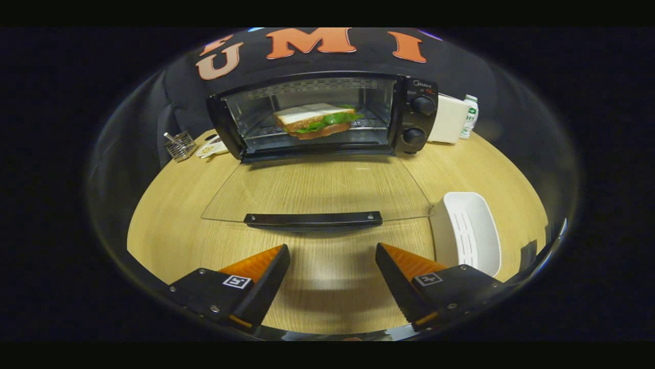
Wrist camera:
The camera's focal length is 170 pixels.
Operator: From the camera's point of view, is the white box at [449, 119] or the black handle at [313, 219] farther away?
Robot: The white box is deeper.
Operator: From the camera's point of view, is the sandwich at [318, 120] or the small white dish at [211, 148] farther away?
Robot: The small white dish is deeper.
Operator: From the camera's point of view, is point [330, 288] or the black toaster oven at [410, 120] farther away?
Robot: The black toaster oven at [410, 120] is deeper.
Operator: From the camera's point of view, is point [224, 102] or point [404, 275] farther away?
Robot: Point [224, 102] is deeper.
